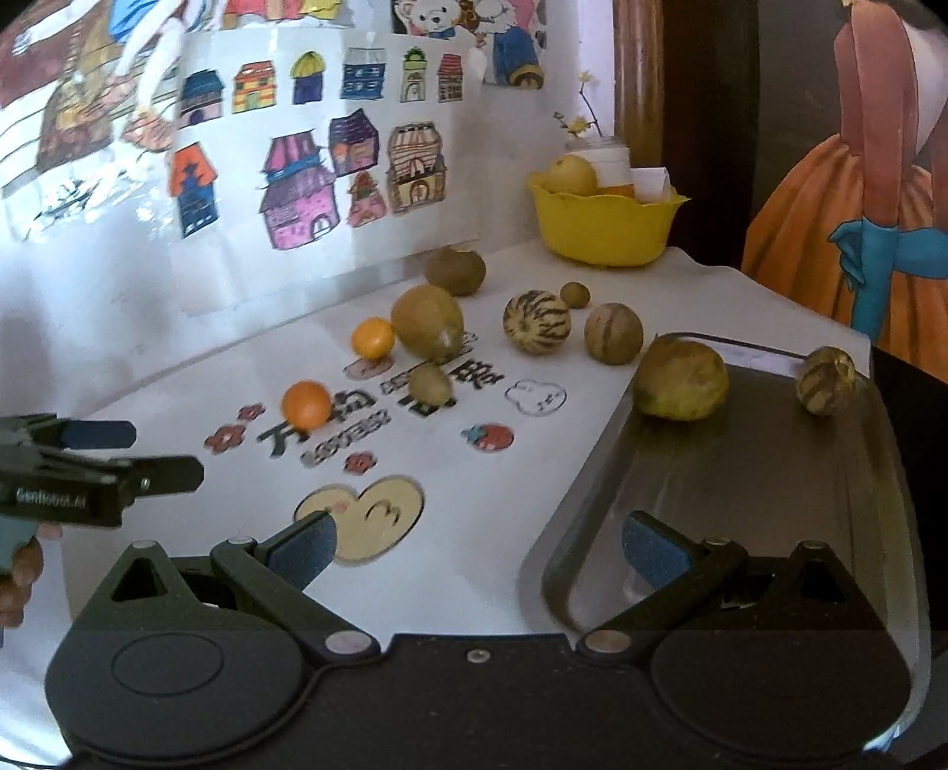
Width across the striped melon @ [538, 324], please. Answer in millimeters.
roughly 51 mm
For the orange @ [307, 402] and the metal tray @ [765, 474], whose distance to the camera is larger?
It's the orange.
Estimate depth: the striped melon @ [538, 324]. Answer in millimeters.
It's 324 mm away.
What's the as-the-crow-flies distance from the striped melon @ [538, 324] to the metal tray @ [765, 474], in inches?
Around 7.5 in.
